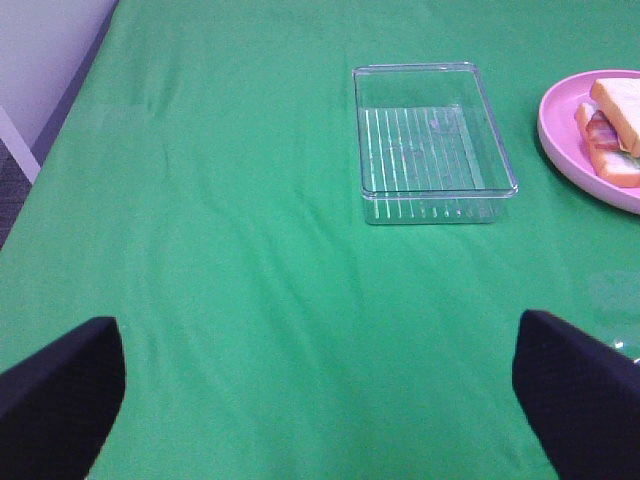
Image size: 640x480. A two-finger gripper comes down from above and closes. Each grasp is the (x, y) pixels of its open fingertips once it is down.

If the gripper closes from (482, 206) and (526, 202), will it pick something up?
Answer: No

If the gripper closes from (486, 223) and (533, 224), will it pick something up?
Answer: No

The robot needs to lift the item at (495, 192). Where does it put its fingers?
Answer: [[457, 125], [499, 124]]

